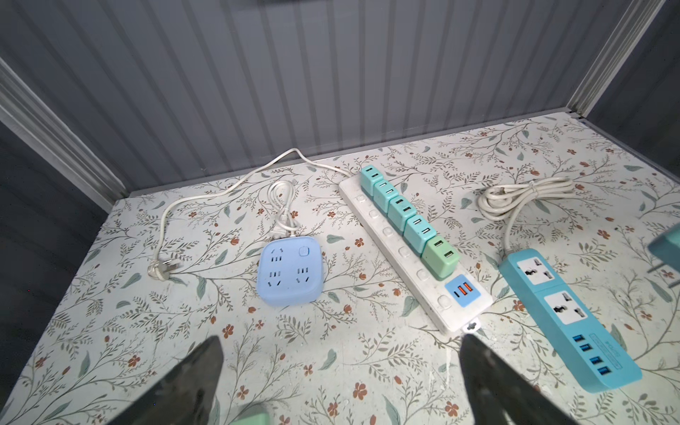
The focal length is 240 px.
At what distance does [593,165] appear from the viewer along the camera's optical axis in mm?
489

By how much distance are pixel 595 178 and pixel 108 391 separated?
862 millimetres

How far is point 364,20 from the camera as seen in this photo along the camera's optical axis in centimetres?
43.6

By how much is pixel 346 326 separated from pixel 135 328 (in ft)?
1.04

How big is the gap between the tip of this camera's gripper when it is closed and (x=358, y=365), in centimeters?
25.1

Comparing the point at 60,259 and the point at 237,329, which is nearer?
the point at 237,329

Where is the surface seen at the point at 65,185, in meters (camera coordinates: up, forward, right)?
(0.051, 0.479, -0.553)

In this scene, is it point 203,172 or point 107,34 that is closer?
point 107,34

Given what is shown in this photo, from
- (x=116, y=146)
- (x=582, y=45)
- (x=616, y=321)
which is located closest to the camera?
(x=616, y=321)

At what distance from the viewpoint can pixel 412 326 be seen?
1.081 ft

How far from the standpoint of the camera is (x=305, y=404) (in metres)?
0.28

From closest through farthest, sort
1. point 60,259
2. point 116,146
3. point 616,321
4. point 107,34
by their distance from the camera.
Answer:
point 616,321, point 107,34, point 60,259, point 116,146

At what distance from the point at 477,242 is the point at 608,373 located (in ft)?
0.64

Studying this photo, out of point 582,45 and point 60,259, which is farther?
point 582,45

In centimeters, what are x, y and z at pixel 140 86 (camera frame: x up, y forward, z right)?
(21.8, 44.1, -37.1)

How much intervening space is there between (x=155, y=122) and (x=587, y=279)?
79.9 centimetres

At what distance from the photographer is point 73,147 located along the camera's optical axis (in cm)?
47.9

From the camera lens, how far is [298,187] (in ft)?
1.71

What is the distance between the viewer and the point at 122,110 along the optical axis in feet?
1.52

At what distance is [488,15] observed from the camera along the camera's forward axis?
0.47 metres

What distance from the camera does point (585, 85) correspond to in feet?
2.02

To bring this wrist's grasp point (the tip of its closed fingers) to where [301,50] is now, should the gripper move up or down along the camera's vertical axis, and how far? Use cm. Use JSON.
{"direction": "up", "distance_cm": 33.7}

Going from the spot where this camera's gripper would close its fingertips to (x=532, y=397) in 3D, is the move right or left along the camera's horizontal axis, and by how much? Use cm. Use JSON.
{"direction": "right", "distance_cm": 5.1}

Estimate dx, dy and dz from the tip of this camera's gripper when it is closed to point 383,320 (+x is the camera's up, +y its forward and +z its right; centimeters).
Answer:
(-9.1, 24.3, 6.2)

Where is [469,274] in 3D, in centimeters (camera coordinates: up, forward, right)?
(-8.2, 33.7, 18.1)

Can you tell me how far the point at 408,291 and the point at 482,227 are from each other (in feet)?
0.59

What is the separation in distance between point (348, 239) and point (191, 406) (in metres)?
0.35
